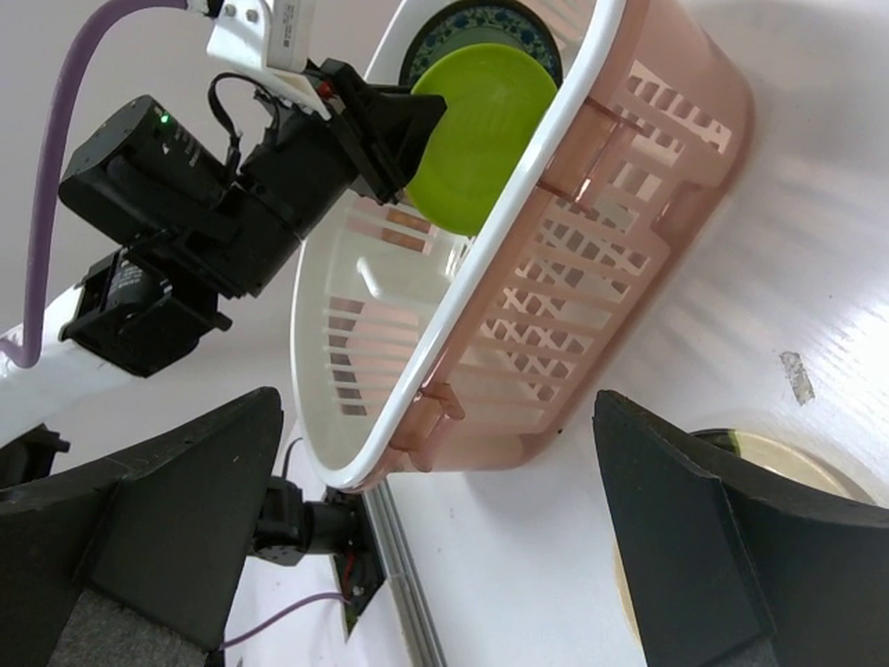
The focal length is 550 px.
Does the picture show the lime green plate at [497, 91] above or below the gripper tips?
above
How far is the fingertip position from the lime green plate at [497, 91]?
about 34.3cm
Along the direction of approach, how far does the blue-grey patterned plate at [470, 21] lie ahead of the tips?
about 40.6cm
